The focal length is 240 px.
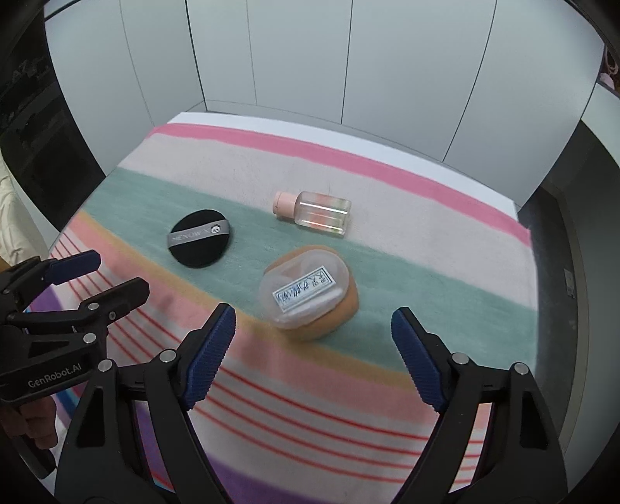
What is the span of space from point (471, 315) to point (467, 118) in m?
0.833

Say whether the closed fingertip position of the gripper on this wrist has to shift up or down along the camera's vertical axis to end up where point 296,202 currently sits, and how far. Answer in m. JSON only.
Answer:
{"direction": "up", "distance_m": 0.069}

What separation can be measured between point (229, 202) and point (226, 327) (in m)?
0.138

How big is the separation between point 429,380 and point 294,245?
140 mm

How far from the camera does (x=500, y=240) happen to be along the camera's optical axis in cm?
19.3

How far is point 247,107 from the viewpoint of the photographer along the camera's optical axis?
1.103 metres

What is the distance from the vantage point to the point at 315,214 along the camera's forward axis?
18.5 centimetres

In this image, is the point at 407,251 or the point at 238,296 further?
the point at 407,251

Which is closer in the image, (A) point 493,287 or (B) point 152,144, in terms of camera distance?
(A) point 493,287

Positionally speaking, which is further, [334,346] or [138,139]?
[138,139]

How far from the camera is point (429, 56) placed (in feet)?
1.758

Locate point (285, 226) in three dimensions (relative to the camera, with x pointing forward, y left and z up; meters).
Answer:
(0.198, 0.021, 0.015)

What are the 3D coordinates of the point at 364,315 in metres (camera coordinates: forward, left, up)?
(0.159, -0.038, -0.049)

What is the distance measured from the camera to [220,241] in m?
0.178

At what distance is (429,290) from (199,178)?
246 millimetres

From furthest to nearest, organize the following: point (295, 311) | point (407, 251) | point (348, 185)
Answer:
point (348, 185)
point (407, 251)
point (295, 311)

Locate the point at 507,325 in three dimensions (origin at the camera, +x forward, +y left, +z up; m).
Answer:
(0.147, -0.172, -0.071)

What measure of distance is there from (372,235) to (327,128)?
3.176 ft

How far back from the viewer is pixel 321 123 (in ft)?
3.279

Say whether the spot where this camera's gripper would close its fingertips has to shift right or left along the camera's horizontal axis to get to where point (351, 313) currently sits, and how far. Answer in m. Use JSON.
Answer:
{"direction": "right", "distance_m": 0.026}

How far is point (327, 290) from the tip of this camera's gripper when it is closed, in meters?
0.014

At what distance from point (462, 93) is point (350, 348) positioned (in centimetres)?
88.7

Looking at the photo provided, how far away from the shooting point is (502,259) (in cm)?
18.2

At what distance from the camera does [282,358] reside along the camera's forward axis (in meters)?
0.142

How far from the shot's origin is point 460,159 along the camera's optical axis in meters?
0.787

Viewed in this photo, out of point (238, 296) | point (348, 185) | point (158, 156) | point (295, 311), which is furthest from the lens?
point (158, 156)

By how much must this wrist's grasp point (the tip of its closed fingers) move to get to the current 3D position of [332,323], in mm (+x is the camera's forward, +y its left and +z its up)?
(15, -13, -13)
